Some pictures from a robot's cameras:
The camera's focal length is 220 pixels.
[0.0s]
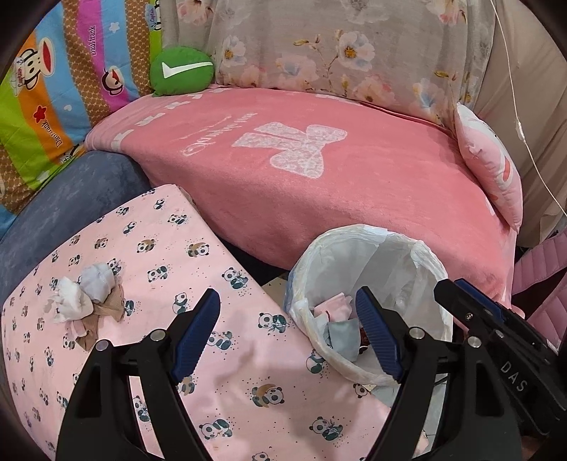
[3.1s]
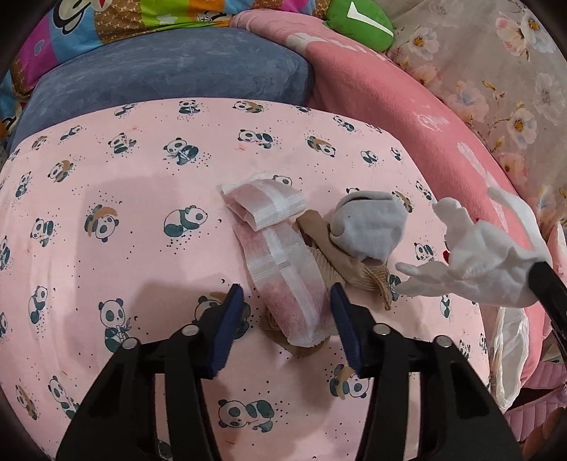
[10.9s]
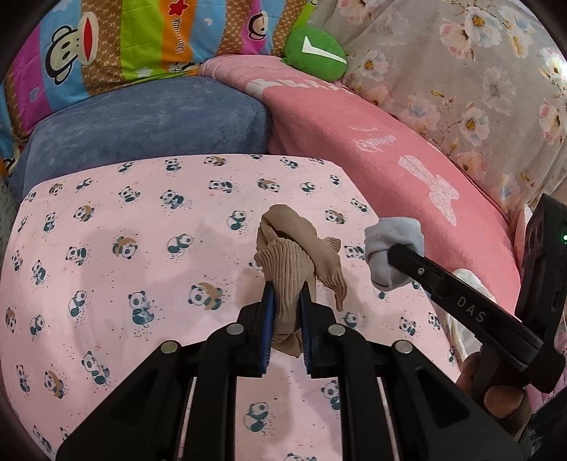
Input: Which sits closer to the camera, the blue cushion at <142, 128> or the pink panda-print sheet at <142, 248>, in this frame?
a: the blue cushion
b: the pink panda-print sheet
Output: b: the pink panda-print sheet
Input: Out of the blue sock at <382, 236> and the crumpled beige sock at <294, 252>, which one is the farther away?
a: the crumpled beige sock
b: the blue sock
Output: b: the blue sock
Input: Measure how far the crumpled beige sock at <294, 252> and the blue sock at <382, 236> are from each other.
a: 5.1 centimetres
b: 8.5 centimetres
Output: b: 8.5 centimetres
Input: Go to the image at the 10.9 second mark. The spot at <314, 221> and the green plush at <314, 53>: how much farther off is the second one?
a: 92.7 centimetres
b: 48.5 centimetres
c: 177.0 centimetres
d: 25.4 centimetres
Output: b: 48.5 centimetres
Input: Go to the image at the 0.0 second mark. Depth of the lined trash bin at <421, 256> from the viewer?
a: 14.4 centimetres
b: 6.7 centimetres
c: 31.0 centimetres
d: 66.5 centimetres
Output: c: 31.0 centimetres
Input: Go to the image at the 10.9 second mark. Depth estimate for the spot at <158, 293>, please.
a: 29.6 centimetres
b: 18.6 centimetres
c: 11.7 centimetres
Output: b: 18.6 centimetres
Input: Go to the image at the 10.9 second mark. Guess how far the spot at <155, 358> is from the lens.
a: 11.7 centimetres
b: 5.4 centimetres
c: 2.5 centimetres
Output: b: 5.4 centimetres
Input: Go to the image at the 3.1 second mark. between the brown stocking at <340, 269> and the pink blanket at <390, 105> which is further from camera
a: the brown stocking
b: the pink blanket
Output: b: the pink blanket
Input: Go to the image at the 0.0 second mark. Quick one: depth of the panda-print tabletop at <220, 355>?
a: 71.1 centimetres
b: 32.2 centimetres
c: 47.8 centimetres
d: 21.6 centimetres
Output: d: 21.6 centimetres
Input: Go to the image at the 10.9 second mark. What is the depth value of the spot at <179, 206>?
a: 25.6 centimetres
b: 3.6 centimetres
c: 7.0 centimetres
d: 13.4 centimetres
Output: a: 25.6 centimetres
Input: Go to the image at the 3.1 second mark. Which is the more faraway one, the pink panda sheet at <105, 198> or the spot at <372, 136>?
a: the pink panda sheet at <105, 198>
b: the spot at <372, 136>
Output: b: the spot at <372, 136>
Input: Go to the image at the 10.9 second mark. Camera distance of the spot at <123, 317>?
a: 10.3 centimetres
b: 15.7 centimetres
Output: b: 15.7 centimetres
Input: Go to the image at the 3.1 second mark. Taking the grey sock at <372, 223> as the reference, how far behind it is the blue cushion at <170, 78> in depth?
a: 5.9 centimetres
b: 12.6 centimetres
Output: b: 12.6 centimetres
